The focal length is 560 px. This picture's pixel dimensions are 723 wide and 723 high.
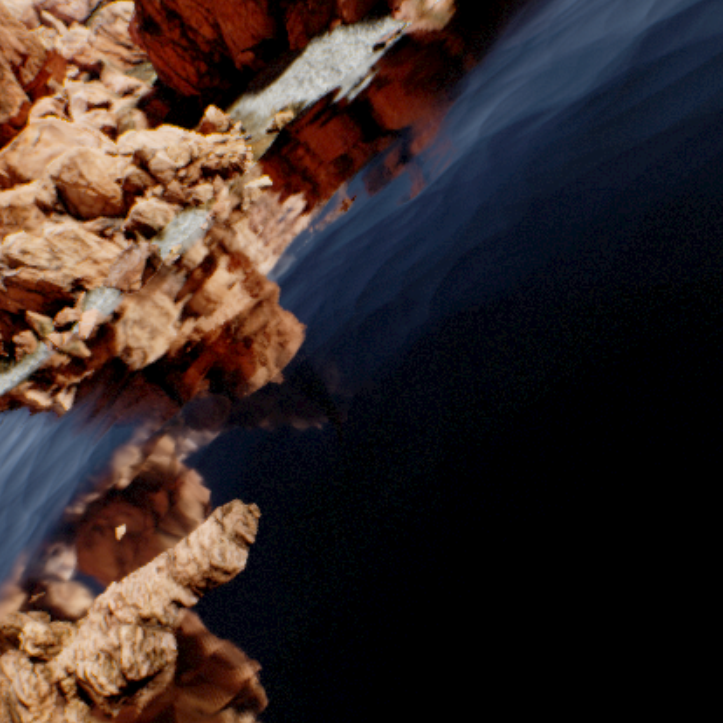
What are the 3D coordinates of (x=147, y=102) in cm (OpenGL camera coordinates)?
(-2715, 3294, -8032)

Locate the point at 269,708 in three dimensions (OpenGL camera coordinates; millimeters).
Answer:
(-1617, -6191, -9492)

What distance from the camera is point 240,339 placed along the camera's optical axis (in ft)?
74.0

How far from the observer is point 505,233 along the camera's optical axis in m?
15.4

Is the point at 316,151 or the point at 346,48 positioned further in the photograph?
the point at 346,48

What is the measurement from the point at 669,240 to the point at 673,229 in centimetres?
32

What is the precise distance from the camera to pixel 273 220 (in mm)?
31136

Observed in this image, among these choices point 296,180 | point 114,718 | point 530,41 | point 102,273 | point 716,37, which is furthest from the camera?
point 102,273

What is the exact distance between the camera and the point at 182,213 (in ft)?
147

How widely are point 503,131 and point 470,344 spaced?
1052 centimetres

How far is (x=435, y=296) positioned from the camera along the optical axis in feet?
50.8

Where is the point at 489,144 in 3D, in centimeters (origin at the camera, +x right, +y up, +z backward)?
(456, 740, -2003)

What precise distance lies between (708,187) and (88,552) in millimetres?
20019

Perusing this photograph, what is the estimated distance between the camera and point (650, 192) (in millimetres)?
12646

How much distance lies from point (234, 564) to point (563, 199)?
12.3 meters

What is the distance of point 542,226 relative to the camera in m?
14.5

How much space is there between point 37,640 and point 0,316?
40861mm

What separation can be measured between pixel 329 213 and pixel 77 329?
27329mm

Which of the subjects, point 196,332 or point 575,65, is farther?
point 196,332

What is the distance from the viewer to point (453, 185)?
19615 mm

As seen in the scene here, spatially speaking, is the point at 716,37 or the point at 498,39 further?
the point at 498,39

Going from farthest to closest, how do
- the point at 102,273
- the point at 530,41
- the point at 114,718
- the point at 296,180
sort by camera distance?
the point at 102,273 > the point at 296,180 > the point at 530,41 > the point at 114,718

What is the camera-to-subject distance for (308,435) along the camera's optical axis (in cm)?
1483
